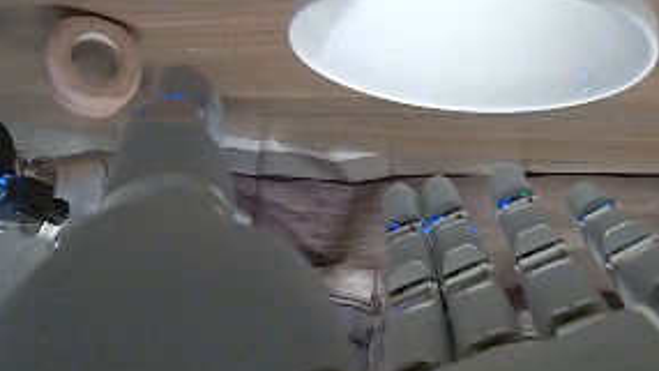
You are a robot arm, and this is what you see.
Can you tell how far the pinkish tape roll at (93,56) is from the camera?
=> Around 42.4 cm.
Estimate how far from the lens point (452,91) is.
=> Around 25.6 cm.
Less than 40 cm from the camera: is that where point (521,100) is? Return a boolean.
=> True
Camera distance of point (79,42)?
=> 40.5 cm or so.
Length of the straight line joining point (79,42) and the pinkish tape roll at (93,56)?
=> Roughly 1.9 cm in a straight line.
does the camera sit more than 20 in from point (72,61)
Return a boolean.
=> False
